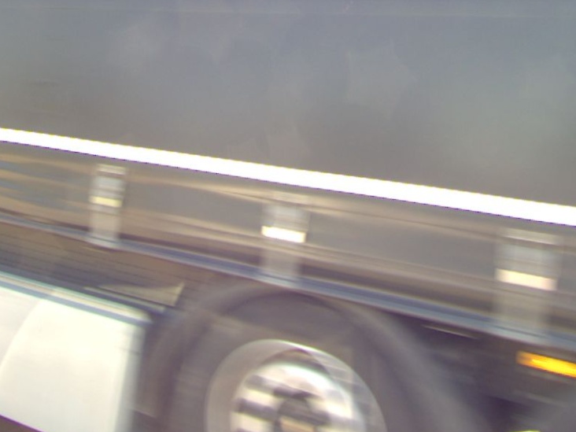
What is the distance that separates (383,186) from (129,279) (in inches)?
64.1

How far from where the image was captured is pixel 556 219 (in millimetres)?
2195

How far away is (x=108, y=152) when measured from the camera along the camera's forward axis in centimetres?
299

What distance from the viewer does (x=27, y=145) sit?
3.19 m

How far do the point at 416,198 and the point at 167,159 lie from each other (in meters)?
0.99

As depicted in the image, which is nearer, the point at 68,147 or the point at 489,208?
the point at 489,208

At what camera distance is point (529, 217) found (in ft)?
7.29

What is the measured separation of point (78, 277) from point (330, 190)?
1.76m

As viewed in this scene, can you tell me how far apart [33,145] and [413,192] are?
167 cm

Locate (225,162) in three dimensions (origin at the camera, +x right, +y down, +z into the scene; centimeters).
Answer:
(-23, -18, 274)

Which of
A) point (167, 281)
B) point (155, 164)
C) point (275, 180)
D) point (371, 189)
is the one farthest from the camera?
point (167, 281)

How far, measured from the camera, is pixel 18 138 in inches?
127

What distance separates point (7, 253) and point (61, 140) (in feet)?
3.75

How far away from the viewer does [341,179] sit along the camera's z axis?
2.51 meters

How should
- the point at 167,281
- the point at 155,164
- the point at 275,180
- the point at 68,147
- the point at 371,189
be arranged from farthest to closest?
1. the point at 167,281
2. the point at 68,147
3. the point at 155,164
4. the point at 275,180
5. the point at 371,189

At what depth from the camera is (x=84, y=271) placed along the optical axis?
11.6 feet

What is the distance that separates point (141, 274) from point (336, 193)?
4.52 ft

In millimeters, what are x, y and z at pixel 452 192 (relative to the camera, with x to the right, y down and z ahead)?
(476, -70, 2300)

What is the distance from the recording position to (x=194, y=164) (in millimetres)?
2793

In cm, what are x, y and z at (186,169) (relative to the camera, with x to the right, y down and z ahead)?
(-37, -16, 280)

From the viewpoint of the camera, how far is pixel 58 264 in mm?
3132

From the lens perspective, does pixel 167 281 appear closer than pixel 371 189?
No
